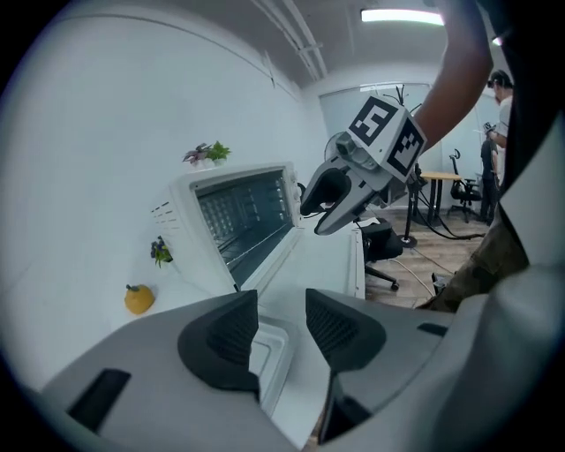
### Estimate depth: the point at column 291, row 184.
Options: 46.2 centimeters | 169.7 centimeters | 88.5 centimeters | 24.1 centimeters
46.2 centimeters

### Camera distance of the point at column 196, row 236?
Options: 10.4 centimeters | 32.2 centimeters | 18.3 centimeters | 5.9 centimeters
18.3 centimeters

### What's the depth of the point at column 272, row 130 in this frame?
Options: 65.4 centimeters | 111.1 centimeters | 188.5 centimeters
111.1 centimeters

### am i right that the point at column 243, row 221 is further from camera than the point at column 400, row 176
Options: Yes | No
Yes

### Say the depth of the point at column 314, row 111.
Options: 110.6 centimeters | 209.4 centimeters
209.4 centimeters

### What depth does the camera see the point at column 197, row 233 at?
Options: 18.2 centimeters | 35.1 centimeters
18.2 centimeters

